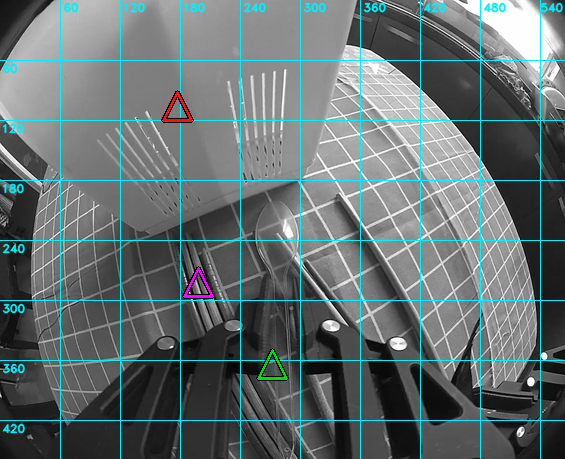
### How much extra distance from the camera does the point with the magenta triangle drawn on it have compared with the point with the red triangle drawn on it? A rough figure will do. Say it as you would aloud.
Seven centimetres

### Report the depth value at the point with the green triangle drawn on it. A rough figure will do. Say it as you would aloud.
Twelve centimetres

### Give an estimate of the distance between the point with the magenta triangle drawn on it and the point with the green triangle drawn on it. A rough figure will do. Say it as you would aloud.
Seven centimetres

